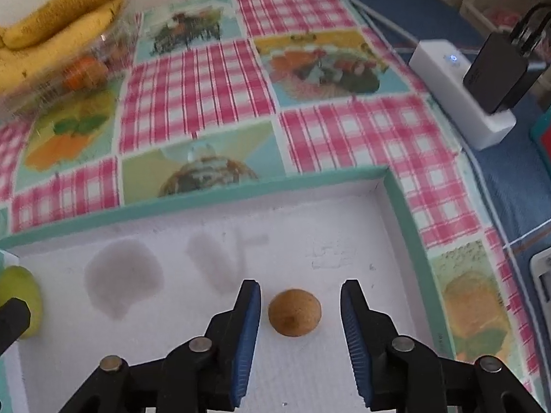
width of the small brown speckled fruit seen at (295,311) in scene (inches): 1.0
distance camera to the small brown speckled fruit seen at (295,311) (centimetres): 13.9
